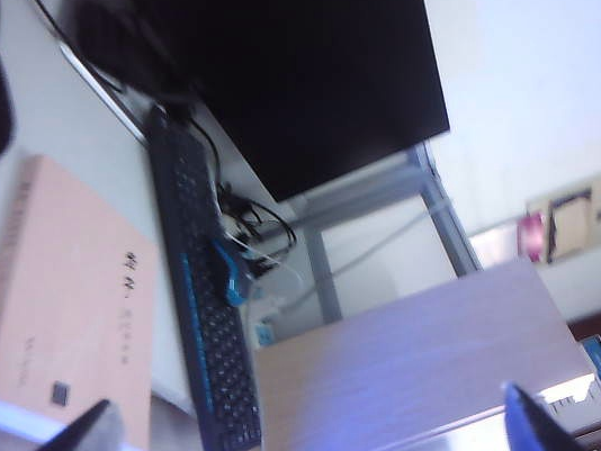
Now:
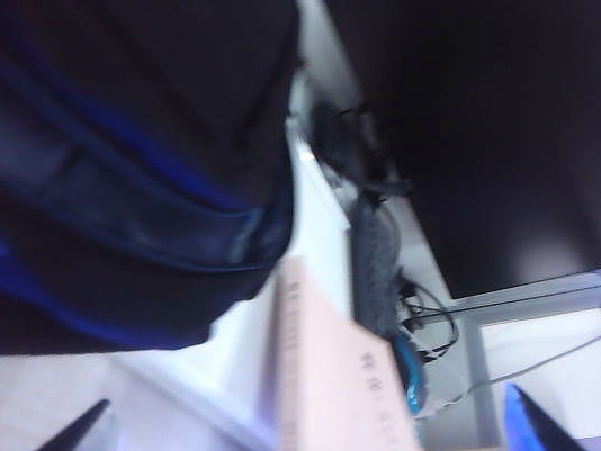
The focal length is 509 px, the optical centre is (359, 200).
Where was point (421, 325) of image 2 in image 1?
[259, 238]
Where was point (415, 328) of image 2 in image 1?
[253, 242]
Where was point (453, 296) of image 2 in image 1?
[276, 199]
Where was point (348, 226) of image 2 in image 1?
[141, 136]
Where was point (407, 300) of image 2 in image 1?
[243, 217]
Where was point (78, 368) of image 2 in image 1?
out of view
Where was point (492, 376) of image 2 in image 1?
[332, 270]
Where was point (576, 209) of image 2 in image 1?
[366, 94]
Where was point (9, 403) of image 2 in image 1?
out of view
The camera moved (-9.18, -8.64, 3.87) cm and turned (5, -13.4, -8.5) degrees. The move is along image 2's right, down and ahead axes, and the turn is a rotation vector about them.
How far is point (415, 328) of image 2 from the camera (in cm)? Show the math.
In image 1: (253, 242)
Lens distortion: small
Without the rotation = (253, 242) rotated by (-5, 13.4, 8.5) degrees = (365, 279)
Parallax in x = 365 - 415 = -50 px
Pixels from centre = 365 - 359 = 6 px
Depth = (focal length * move right - pixels from centre * move ahead) / parallax = (509 * (-9.18) - 6 * 3.87) / (-50) = (-4672.62 - 23.22) / (-50) = -4695.84 / (-50) = 93.9 cm
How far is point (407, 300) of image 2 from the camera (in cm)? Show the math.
In image 1: (243, 217)
Lens distortion: small
Without the rotation = (243, 217) rotated by (-5, 13.4, 8.5) degrees = (359, 252)
Parallax in x = 359 - 407 = -48 px
Pixels from centre = 359 - 359 = 0 px
Depth = (focal length * move right - pixels from centre * move ahead) / parallax = (509 * (-9.18) - 0 * 3.87) / (-48) = (-4672.62 - 0) / (-48) = -4672.62 / (-48) = 97.3 cm
